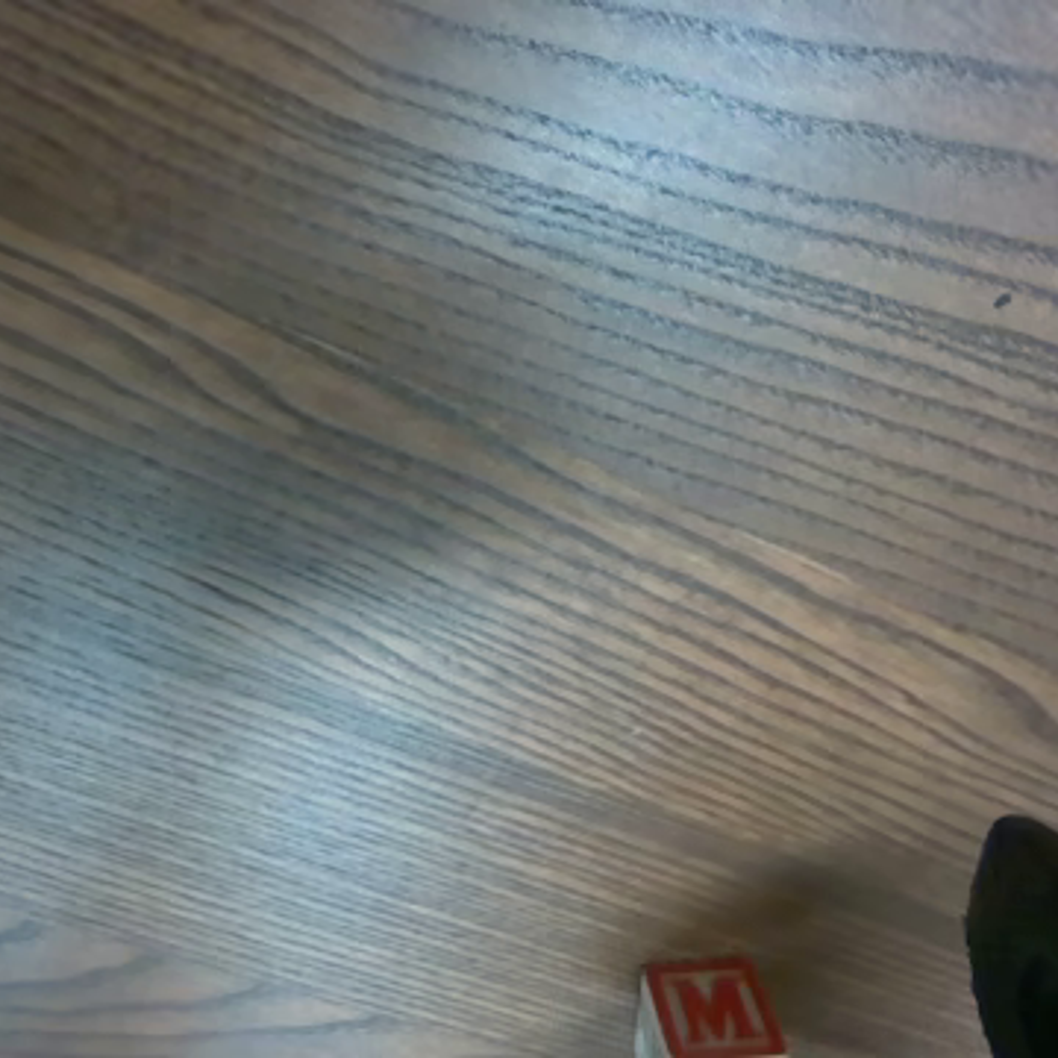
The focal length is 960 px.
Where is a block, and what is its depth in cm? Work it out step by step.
Pixel: (703, 1015)
Edge pixels: (639, 1006), (768, 1006)
Size in pixels = 768 − 639 = 129 px
Physical size ≈ 3.4 cm
Depth = focal length × physical size / size in pixels = 960 × 3.4 / 129 = 25.3 cm
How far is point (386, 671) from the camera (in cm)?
21.4
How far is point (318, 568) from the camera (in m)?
0.203
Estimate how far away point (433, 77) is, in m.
0.167
